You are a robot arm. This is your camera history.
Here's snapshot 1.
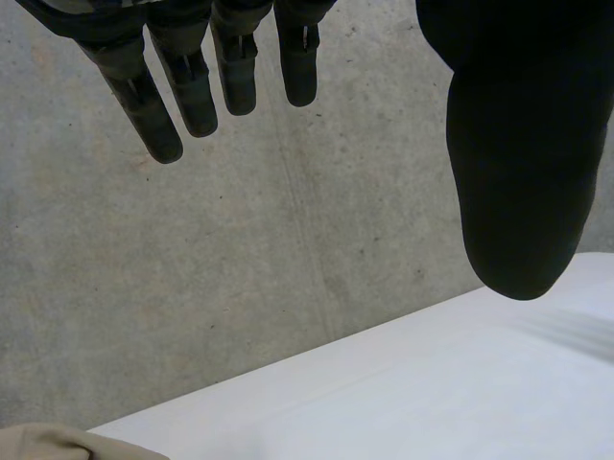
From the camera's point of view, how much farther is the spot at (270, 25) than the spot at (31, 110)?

9.9 centimeters.

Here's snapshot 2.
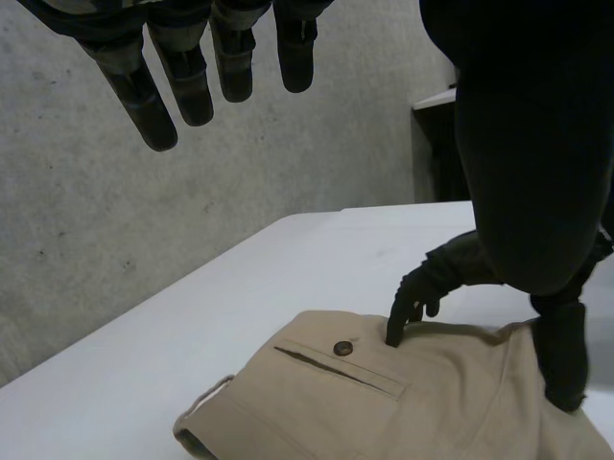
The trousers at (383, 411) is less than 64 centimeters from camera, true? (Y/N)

Y.

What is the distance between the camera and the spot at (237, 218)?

87.7 centimeters.

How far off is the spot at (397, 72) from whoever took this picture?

156.4 centimeters.

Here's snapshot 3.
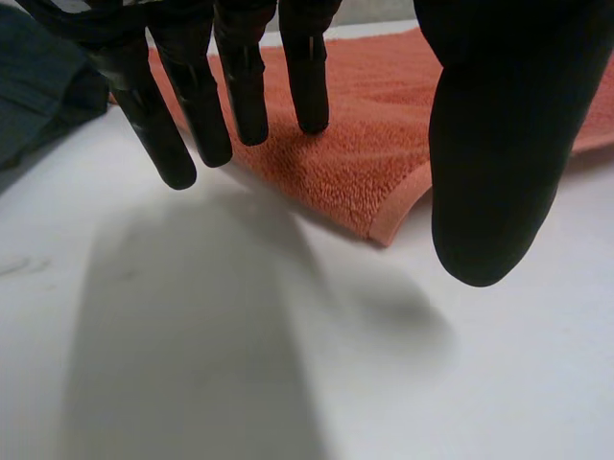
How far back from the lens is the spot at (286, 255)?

15.7 centimeters.

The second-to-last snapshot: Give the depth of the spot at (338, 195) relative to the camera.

121.1 centimeters.

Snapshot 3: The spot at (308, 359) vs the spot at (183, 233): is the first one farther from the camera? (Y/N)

N.

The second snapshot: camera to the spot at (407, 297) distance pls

30.7 centimeters.

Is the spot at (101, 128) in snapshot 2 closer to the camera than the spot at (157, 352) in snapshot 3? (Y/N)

N.

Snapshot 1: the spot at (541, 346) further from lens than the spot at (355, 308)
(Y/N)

N.

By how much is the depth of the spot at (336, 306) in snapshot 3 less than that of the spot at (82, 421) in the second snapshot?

26.4 centimeters.

